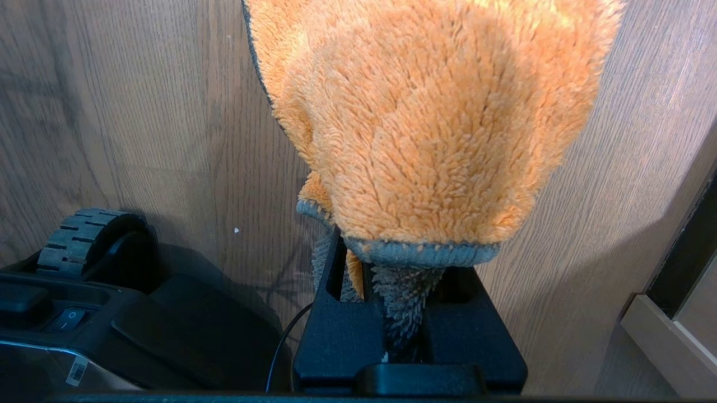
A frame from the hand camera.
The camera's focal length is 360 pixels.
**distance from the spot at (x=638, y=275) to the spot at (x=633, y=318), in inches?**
2.4 inches

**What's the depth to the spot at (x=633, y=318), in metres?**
0.496 metres

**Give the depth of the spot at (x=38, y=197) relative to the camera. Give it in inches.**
19.4 inches

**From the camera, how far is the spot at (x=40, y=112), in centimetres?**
44.0 centimetres

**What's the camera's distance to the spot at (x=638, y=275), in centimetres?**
48.5 centimetres

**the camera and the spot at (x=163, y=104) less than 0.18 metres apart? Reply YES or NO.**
NO

